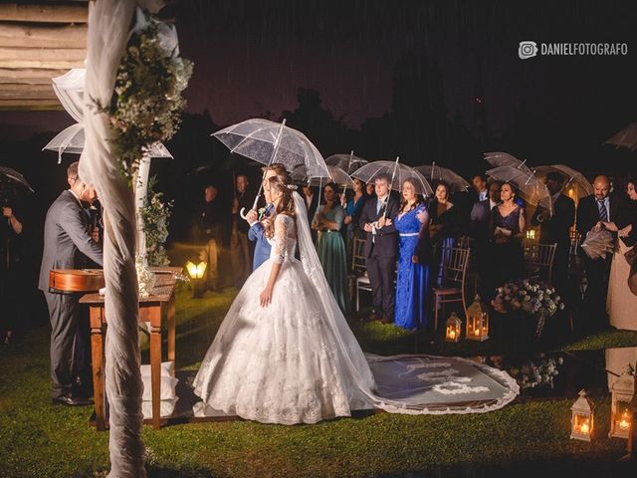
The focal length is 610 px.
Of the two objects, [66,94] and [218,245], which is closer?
[66,94]

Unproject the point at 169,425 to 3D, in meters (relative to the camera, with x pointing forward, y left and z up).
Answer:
(5.07, 1.23, -1.55)

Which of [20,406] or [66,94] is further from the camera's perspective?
[20,406]

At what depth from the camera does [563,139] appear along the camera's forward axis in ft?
73.0

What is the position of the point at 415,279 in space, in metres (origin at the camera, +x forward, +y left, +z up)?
(8.41, -1.33, -0.55)

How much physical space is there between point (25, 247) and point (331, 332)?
18.0 feet

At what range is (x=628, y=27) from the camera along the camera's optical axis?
1886cm

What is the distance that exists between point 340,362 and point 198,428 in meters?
1.32

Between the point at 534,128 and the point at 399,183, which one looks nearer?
the point at 399,183

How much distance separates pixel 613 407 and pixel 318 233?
5.39 m

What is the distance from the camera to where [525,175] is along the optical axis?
8.63m

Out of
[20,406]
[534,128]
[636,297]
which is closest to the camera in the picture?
[20,406]

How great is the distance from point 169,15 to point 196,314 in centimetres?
689

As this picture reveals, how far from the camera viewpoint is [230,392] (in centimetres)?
518

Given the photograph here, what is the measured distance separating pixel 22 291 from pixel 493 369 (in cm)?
632

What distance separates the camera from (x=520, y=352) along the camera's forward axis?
7422mm

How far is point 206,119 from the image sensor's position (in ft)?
65.8

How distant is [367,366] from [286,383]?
1.05 metres

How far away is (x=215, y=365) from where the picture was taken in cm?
536

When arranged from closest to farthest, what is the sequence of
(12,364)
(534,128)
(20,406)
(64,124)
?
1. (20,406)
2. (12,364)
3. (64,124)
4. (534,128)

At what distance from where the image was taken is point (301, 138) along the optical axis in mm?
6539

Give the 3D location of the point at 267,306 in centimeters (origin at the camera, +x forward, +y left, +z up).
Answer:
(530, 44, -58)

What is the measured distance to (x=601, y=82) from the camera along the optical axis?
23.6 m
